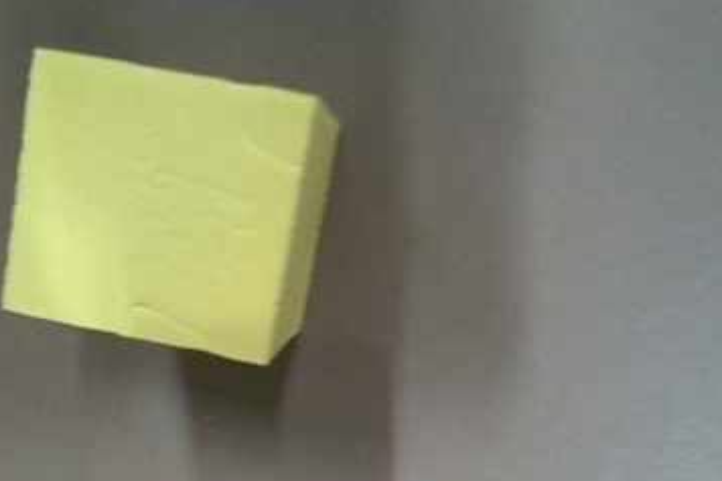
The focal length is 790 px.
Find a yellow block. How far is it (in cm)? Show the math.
Position in the image: (169, 199)
Edge pixels: (142, 338), (188, 76)
Size in the image = sqrt((188 - 142)^2 + (338 - 76)^2) = 266 px
True size: about 5.8 cm
Depth = focal length * true size / size in the image = 790 * 5.8 / 266 = 17.2 cm
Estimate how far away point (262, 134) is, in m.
0.167
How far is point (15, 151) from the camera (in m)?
0.243
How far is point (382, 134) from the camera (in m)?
0.220
